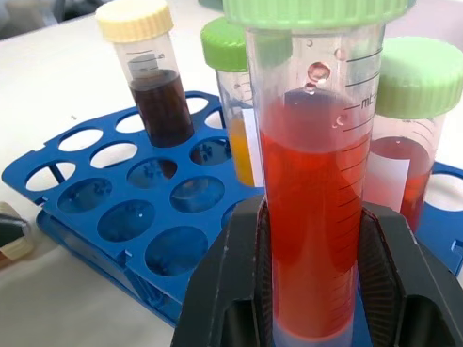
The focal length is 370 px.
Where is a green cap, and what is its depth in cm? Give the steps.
Location: (255, 5)
Endpoints: (224, 5), (407, 5)
Size in pixels = 407 - 224 = 183 px
Real size ~ 3.1 cm
Distance = focal length * real size / size in pixels = 370 * 3.1 / 183 = 6.3 cm
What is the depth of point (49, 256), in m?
0.223
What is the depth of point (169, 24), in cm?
18.1
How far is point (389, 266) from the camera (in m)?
0.074
